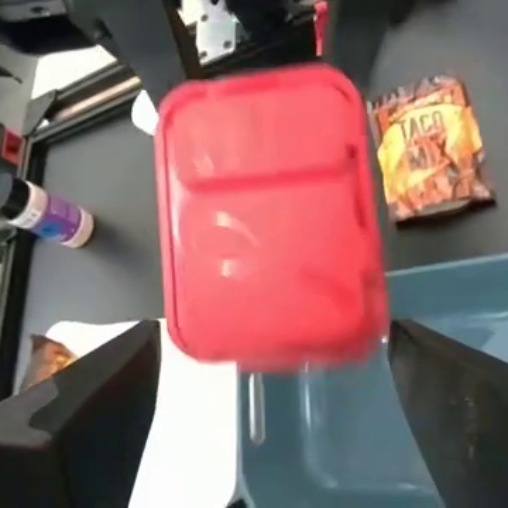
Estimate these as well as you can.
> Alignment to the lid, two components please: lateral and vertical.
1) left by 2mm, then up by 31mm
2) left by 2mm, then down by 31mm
1) left by 2mm, then up by 31mm
